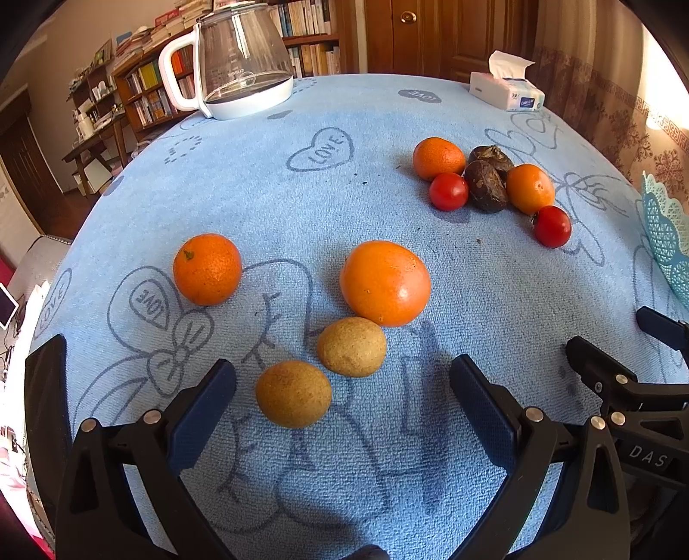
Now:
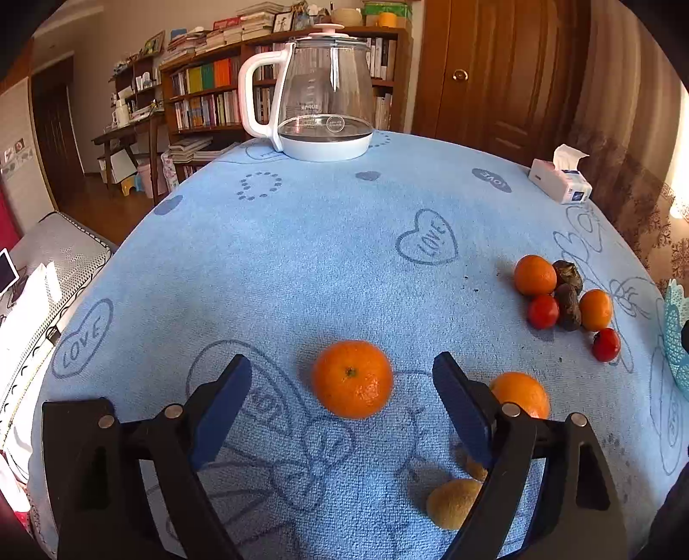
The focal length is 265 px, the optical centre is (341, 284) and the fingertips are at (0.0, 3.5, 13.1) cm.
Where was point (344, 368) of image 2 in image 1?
[185, 253]
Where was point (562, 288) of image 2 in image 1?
[471, 165]
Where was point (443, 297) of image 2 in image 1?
[323, 194]
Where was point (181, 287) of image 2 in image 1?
[115, 240]
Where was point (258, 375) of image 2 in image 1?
[154, 287]
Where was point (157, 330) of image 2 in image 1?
[96, 276]
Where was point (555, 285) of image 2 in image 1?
[463, 164]
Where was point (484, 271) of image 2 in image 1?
[380, 166]
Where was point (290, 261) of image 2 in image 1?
[192, 197]
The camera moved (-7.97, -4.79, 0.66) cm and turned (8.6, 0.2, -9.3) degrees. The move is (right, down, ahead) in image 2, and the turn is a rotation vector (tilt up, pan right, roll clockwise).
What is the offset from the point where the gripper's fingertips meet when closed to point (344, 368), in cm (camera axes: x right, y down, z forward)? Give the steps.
In image 1: (185, 253)
Lens distortion: too large to triangulate
Depth ≈ 11.3 cm
Right of the camera = (x − centre x) × depth / focal length = (344 − 341) × 11.3 / 265 = 0.1 cm
Down from the camera = (y − centre y) × depth / focal length = (368 − 284) × 11.3 / 265 = 3.6 cm
From the fingertips = (right, down, depth) − fingertips = (0.1, 3.6, 11.3) − (0.0, 3.5, 13.1) = (0.1, 0.1, -1.8) cm
If I closed now, would that point be between the fingertips? yes
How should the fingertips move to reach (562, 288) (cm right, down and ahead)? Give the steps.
In image 1: (471, 165)
Lens distortion: too large to triangulate
Depth ≈ 16.1 cm
Right of the camera ≈ 18.0 cm
Down from the camera ≈ 0.4 cm
From the fingertips = (right, down, depth) − fingertips = (18.0, 0.4, 16.1) − (0.0, 3.5, 13.1) = (18.0, -3.1, 3.0) cm
If I closed now, would that point be between the fingertips? no
